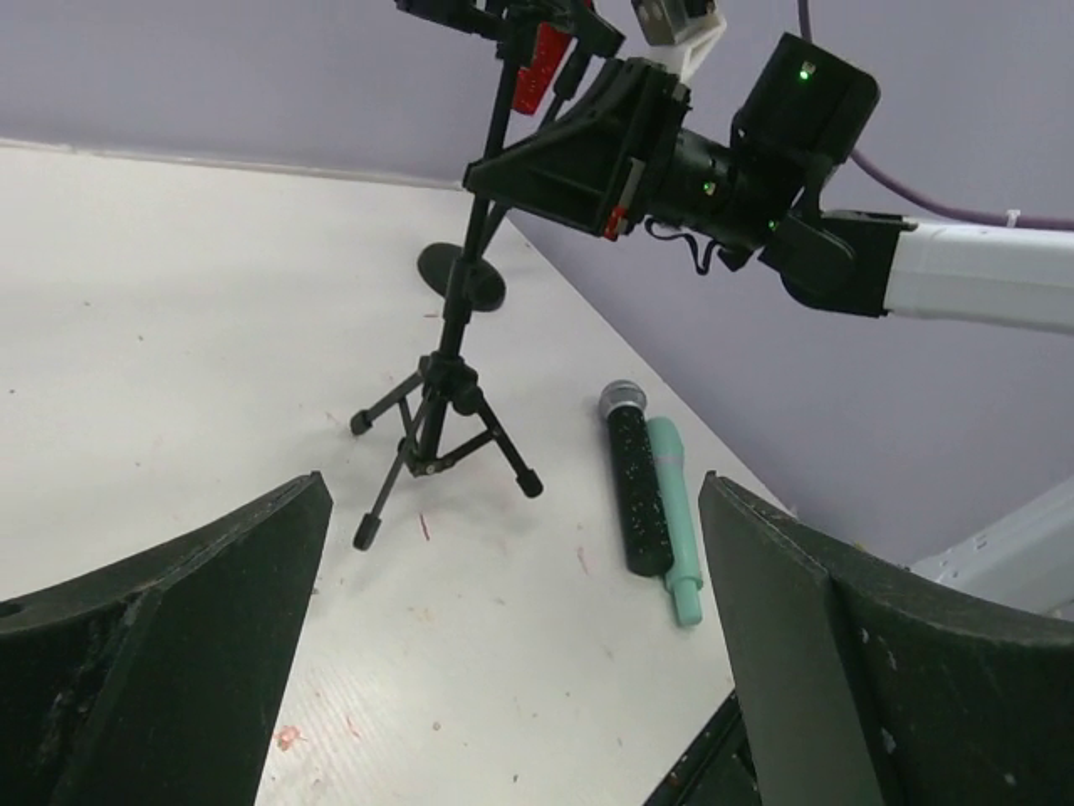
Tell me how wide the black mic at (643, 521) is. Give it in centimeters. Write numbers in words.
Four centimetres

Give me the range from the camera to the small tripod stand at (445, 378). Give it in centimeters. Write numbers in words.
Forty-two centimetres

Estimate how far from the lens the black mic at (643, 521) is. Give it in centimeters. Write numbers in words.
Fifty-nine centimetres

